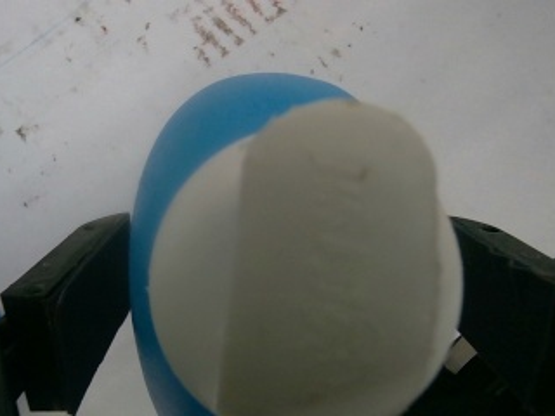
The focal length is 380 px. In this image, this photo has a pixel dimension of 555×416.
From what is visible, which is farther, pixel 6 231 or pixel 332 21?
pixel 332 21

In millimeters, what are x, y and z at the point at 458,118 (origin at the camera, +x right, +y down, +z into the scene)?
(113, -56, 245)

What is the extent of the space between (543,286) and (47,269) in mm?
89

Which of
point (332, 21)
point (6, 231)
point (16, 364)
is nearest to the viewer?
point (16, 364)

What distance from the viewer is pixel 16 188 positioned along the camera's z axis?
209mm

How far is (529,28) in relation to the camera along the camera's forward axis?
9.88 inches

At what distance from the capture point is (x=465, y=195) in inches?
9.63

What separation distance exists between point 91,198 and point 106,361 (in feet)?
0.319

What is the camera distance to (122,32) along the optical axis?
219 millimetres

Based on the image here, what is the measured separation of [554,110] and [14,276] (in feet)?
1.139

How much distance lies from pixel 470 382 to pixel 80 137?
47.9 cm

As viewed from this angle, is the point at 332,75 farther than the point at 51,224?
Yes

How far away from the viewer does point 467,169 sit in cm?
24.5

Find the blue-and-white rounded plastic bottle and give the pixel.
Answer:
(295, 260)

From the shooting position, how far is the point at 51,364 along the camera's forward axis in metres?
0.062

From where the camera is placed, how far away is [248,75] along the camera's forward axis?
227 millimetres

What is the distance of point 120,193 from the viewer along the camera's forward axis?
0.217 m

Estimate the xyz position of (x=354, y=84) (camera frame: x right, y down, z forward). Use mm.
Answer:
(47, -77, 237)
